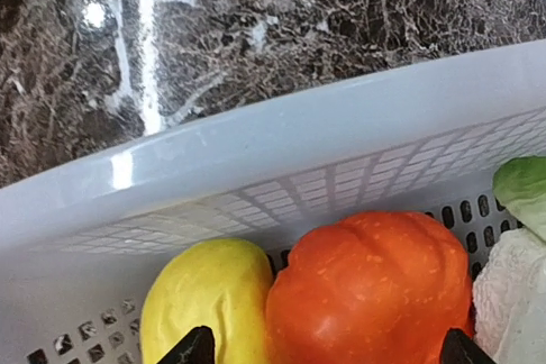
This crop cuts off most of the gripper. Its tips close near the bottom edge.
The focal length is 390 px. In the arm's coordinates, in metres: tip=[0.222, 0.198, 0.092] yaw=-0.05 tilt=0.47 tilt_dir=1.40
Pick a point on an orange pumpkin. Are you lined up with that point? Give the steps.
Orange pumpkin: at (373, 289)
Where the gripper would land: (326, 334)
Gap right in the image: about 0.014 m
Gap up in the image: about 0.014 m
Image right, in the arm's axes = (cos(yaw), sin(yaw)) = (cos(-0.05), sin(-0.05)) = (0.999, -0.050)
Image up, in the arm's axes = (-sin(yaw), cos(yaw)) = (0.050, 0.999)
Move = gap right * image right + gap up * image up = 0.014 * (0.999, -0.050) + 0.014 * (0.050, 0.999) = (0.015, 0.013) m
Goal = tip + move = (0.222, 0.198) + (0.015, 0.013) = (0.237, 0.211) m
Distance to move = sqrt(0.015^2 + 0.013^2) = 0.01985 m
Lined up (within 0.02 m)? 0.01985 < 0.02, so yes
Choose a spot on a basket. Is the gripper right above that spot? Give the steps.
Basket: at (236, 160)
Where the gripper would land: (326, 334)
Gap right in the image: about -0.018 m
Gap up in the image: about 0.051 m
Image right, in the arm's axes = (cos(yaw), sin(yaw)) = (cos(-0.05), sin(-0.05)) = (0.999, -0.050)
Image up, in the arm's axes = (-sin(yaw), cos(yaw)) = (0.050, 0.999)
Move = gap right * image right + gap up * image up = -0.018 * (0.999, -0.050) + 0.051 * (0.050, 0.999) = (-0.015, 0.052) m
Goal = tip + move = (0.222, 0.198) + (-0.015, 0.052) = (0.207, 0.250) m
Distance to move = sqrt((-0.015)^2 + 0.052^2) = 0.054 m
Lined up (within 0.02 m)? 0.054 >= 0.02, so no
